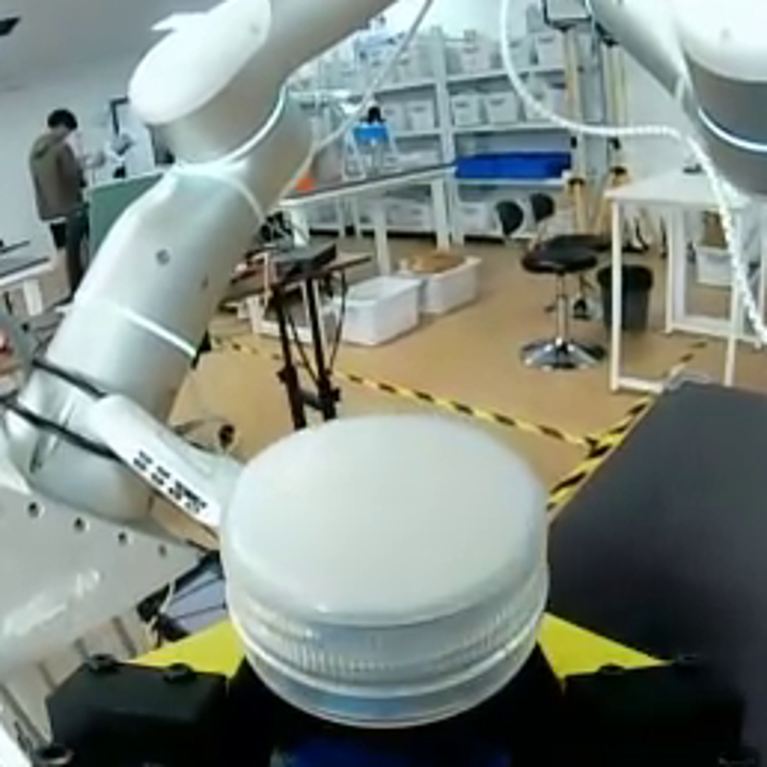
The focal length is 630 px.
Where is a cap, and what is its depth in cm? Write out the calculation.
Pixel: (382, 536)
Opposite edges: (227, 572), (545, 572)
Span in the image = 545 - 227 = 318 px
Real span ~ 4.0 cm
Distance from the camera = focal length * real span / span in the image = 630 * 4.0 / 318 = 7.9 cm
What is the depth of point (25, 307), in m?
2.010
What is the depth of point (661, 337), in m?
2.665
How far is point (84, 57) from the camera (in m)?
4.700
